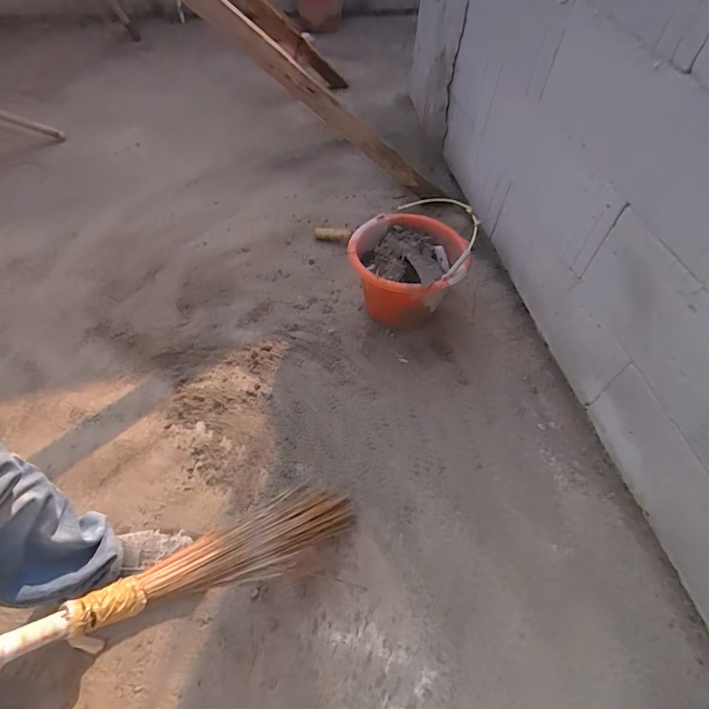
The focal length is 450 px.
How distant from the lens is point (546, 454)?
97.8cm

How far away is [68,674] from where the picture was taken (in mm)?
750

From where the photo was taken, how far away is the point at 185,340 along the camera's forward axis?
1.147 meters

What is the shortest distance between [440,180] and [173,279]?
91.9 centimetres

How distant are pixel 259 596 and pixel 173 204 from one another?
48.83 inches

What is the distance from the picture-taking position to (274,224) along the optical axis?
1423 millimetres

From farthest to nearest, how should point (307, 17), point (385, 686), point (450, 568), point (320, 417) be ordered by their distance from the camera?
point (307, 17) → point (320, 417) → point (450, 568) → point (385, 686)

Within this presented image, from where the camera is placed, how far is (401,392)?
1071 mm

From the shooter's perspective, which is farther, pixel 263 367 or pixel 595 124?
pixel 263 367

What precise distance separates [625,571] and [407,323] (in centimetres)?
71.8

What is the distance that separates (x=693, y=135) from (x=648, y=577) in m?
0.766

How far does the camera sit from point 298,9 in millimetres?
2327

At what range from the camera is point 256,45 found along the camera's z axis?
1114 millimetres

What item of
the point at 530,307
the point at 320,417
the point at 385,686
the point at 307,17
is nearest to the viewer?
the point at 385,686

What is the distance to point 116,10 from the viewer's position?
2.154 meters

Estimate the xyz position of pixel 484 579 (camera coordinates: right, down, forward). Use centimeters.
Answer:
(24.4, 42.3, 82.8)

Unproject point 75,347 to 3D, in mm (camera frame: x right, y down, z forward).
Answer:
(-702, -17, 1149)

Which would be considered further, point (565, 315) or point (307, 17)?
point (307, 17)

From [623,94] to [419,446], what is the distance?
76.1cm

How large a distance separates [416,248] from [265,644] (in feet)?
2.910

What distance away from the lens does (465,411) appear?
103.2cm

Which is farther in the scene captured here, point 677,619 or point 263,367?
point 263,367

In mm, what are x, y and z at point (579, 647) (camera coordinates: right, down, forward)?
(393, 513, 765)
